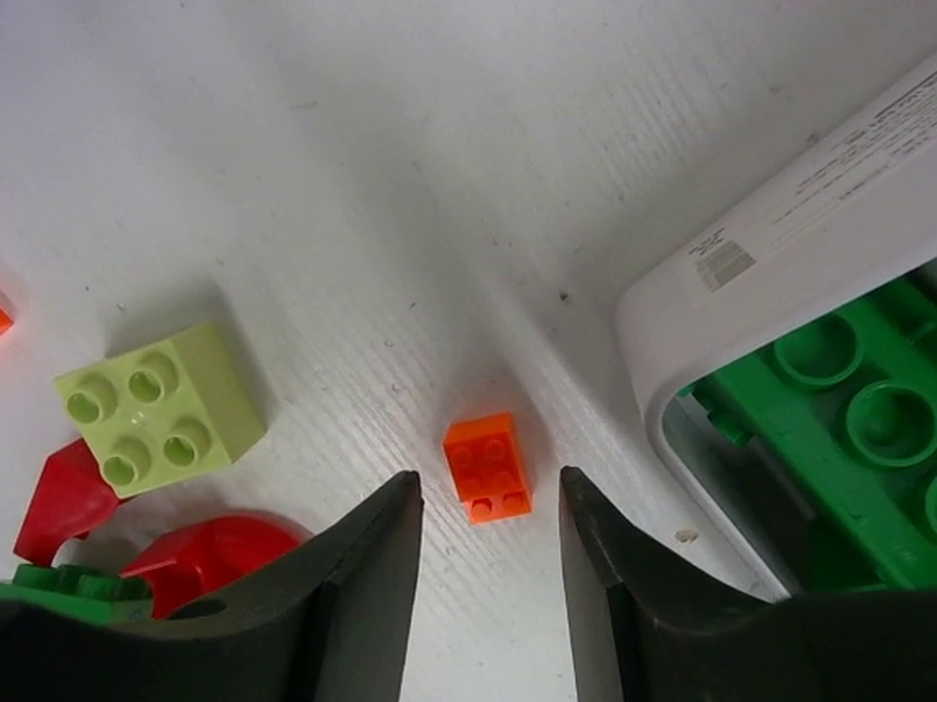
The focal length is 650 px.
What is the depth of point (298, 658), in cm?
6.4
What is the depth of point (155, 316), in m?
0.16
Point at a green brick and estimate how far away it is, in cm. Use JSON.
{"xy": [165, 415], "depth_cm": 14.5}
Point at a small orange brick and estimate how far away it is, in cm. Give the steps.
Location: (482, 447)
Edge pixels: (475, 420), (497, 518)
Span in pixels = sqrt((497 - 475)**2 + (518 - 420)**2) = 100 px
True span ~ 2.5 cm
Depth = focal length * true span / span in pixels = 650 * 2.5 / 100 = 16.2 cm
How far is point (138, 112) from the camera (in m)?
0.14
